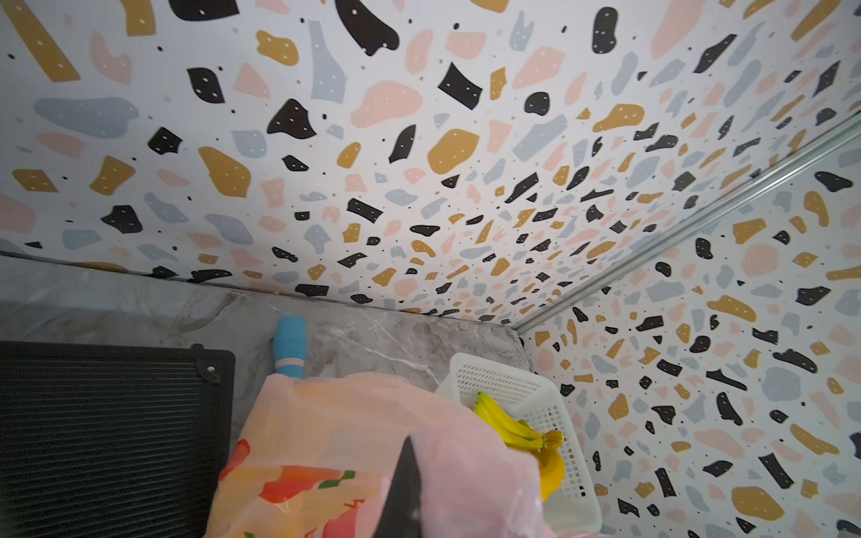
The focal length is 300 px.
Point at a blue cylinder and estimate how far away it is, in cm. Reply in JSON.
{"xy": [289, 344], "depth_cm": 41.1}
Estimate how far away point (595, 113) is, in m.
0.384
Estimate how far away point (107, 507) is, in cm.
23.5
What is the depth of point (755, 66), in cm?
39.6
